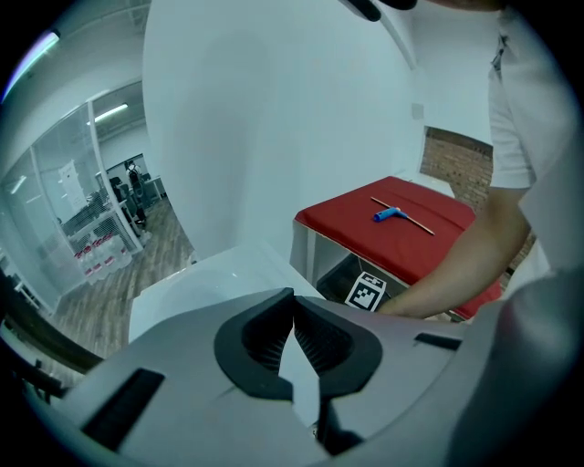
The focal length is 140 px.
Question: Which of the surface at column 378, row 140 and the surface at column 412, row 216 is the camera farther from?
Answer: The surface at column 378, row 140

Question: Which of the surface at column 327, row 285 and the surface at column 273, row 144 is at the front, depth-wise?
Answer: The surface at column 273, row 144

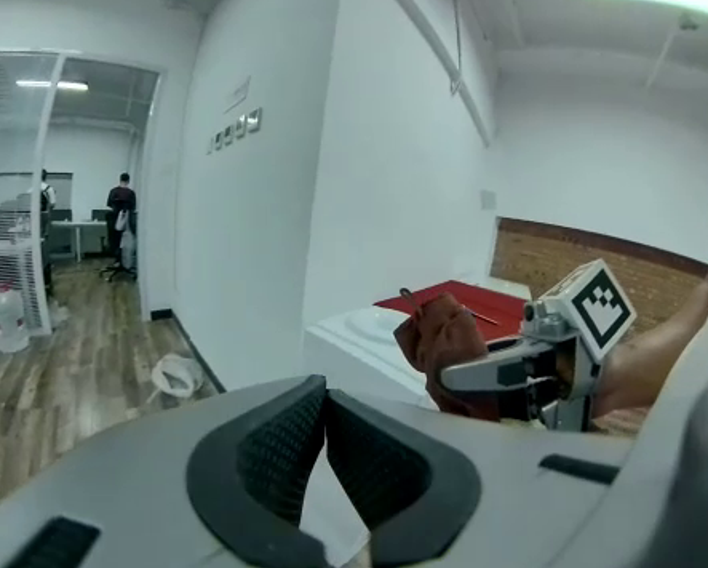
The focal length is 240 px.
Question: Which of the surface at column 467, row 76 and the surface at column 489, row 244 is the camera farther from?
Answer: The surface at column 489, row 244

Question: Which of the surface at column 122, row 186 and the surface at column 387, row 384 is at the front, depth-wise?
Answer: The surface at column 387, row 384

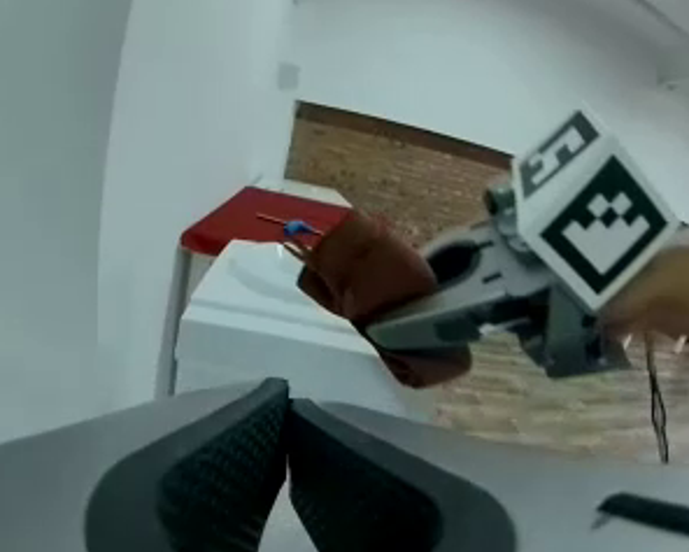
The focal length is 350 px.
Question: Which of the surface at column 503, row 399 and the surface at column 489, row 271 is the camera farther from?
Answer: The surface at column 503, row 399

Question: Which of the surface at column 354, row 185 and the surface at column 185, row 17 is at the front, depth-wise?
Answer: The surface at column 185, row 17

